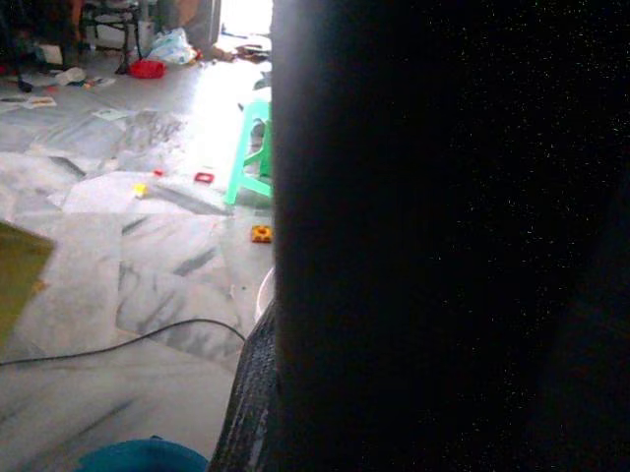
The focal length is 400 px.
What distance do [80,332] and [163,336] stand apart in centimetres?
18.5

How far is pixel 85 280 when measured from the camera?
103.5 cm

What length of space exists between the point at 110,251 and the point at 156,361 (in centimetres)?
41.9

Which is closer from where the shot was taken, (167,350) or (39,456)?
(39,456)

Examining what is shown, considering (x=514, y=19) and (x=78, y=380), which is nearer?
(x=514, y=19)

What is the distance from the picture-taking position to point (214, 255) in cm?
120.1

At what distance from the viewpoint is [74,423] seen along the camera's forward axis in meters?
0.76

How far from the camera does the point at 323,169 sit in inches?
2.03

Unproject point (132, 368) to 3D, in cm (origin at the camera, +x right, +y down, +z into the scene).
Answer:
(-39.8, 29.9, 86.3)

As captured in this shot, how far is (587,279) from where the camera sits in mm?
57

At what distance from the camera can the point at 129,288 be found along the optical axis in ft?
3.41

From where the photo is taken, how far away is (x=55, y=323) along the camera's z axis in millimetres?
919

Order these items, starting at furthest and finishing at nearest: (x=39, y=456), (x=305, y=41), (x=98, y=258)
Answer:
(x=98, y=258) > (x=39, y=456) > (x=305, y=41)

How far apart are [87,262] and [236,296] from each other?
425mm

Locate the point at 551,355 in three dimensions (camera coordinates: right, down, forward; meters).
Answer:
(0.035, 0.019, 0.059)

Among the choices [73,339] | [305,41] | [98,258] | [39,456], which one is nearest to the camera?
[305,41]

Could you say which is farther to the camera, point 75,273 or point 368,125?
point 75,273

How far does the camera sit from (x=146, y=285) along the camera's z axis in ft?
3.47

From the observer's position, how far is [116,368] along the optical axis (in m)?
0.86

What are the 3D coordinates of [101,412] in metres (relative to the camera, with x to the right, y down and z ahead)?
(-0.422, 0.359, 0.783)

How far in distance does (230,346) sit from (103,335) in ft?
0.95

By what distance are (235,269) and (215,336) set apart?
248mm

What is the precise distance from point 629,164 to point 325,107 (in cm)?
6.3
